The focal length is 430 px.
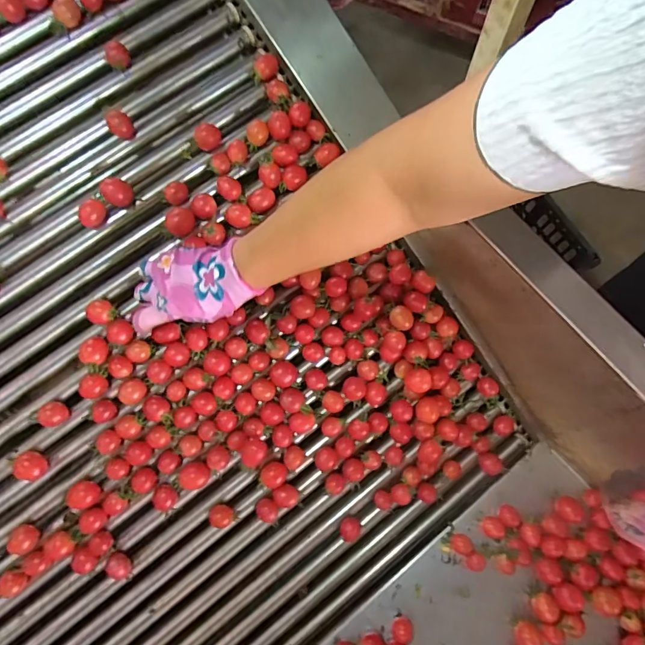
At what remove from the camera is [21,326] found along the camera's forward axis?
50.0cm

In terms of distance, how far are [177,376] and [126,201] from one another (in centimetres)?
21.3

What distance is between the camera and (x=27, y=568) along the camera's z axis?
0.489 metres

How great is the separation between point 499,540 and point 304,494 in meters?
0.259

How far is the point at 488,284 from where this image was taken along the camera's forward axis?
1.535 ft

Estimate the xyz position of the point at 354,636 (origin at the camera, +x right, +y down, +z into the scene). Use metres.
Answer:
(0.041, 0.409, 0.562)

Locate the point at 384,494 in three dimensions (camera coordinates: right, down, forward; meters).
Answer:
(0.084, 0.231, 0.580)

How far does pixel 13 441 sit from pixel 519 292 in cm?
57.5

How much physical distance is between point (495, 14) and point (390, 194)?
0.217 meters

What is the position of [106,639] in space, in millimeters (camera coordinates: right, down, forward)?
(-265, 388, 530)

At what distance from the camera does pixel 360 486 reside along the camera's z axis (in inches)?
22.74

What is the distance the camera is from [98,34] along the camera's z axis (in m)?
0.499

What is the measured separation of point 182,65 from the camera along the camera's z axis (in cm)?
53.4

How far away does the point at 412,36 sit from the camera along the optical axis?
1.440 metres

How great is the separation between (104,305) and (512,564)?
586 millimetres

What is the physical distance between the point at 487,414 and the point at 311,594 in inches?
13.54

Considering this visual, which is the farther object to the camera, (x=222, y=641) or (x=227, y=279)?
(x=222, y=641)

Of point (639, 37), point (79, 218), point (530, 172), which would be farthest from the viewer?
point (79, 218)

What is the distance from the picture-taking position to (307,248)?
0.362 m

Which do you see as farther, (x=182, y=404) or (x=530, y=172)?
(x=182, y=404)

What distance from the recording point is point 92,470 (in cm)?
51.4

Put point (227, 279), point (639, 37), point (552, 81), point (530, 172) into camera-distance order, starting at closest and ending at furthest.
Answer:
point (639, 37) → point (552, 81) → point (530, 172) → point (227, 279)
